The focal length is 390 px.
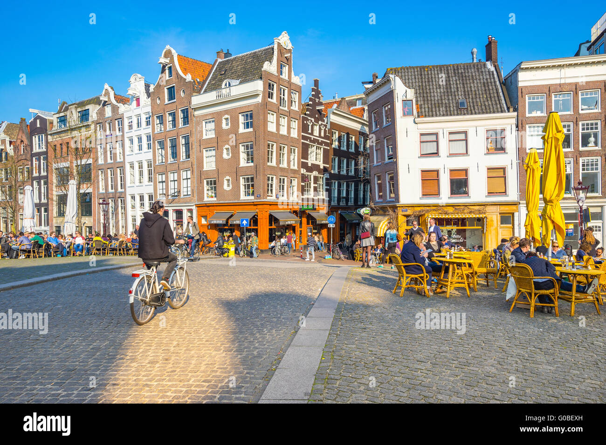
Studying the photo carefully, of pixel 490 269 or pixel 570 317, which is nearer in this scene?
pixel 570 317

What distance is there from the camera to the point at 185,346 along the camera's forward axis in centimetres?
541

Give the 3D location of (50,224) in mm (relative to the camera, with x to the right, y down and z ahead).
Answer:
(-32305, 268, 49438)

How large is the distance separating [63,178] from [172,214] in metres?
18.9

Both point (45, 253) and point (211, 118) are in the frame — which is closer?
point (45, 253)

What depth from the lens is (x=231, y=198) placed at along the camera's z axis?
33.3 metres

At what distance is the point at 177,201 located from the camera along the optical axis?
122 ft

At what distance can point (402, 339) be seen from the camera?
18.7 feet

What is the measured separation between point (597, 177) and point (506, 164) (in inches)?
235

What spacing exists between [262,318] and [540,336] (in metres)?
4.48

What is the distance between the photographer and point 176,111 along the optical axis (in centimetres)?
3666

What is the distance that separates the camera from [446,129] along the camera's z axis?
29.1 m

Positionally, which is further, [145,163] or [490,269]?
[145,163]

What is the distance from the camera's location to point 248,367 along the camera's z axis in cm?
459

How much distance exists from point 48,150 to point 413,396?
57030 mm

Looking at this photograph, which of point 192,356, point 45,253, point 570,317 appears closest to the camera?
point 192,356

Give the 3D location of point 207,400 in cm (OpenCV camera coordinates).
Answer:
(-92, 171, 371)

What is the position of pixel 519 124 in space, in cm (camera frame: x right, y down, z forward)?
(1560, -709, 2777)

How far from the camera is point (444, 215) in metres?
28.5

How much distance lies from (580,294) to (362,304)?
408 cm

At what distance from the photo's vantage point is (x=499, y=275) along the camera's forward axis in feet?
37.7

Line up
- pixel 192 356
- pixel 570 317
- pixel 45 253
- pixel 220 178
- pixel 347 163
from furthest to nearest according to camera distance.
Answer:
pixel 347 163, pixel 220 178, pixel 45 253, pixel 570 317, pixel 192 356

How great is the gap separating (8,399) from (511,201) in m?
30.0
